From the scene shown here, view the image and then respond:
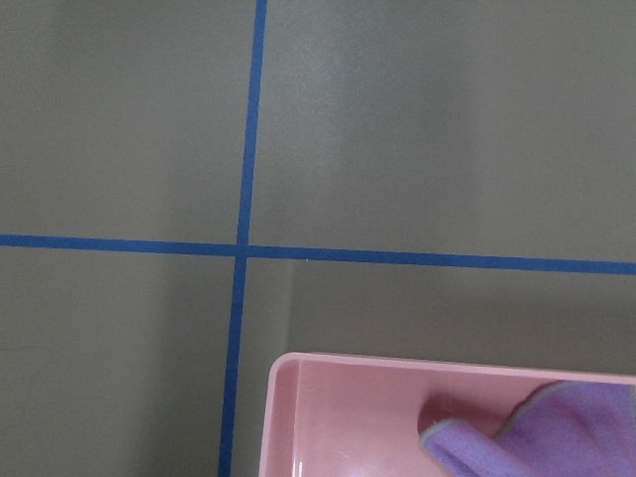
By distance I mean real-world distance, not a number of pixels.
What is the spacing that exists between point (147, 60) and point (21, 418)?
331 mm

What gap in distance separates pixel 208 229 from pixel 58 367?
0.560 ft

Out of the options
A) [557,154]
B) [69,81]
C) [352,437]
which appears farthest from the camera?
[69,81]

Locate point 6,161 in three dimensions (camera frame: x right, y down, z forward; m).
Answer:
(-0.283, -0.068, 0.415)

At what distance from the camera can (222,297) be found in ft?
1.279

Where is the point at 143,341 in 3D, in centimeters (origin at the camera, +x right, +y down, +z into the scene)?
(-14.8, 8.8, 38.7)

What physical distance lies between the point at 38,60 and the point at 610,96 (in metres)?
0.521

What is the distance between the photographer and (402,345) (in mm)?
378

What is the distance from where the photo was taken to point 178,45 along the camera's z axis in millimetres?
425

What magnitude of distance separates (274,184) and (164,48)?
167 mm

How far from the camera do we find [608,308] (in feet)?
1.235

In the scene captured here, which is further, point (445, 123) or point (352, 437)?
point (445, 123)

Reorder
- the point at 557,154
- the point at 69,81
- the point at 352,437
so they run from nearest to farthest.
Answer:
the point at 352,437 < the point at 557,154 < the point at 69,81

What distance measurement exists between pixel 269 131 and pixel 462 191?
0.579 ft

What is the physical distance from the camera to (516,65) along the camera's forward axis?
0.409 meters

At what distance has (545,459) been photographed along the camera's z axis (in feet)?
1.094

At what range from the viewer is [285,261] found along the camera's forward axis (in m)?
0.392

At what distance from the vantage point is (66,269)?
0.398 m

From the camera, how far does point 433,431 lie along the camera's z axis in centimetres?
34.0

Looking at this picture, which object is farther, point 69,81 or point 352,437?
point 69,81

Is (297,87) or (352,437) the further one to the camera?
(297,87)

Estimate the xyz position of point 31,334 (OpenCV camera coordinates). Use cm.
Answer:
(-24.6, 8.3, 39.1)

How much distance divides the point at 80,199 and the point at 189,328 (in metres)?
0.151
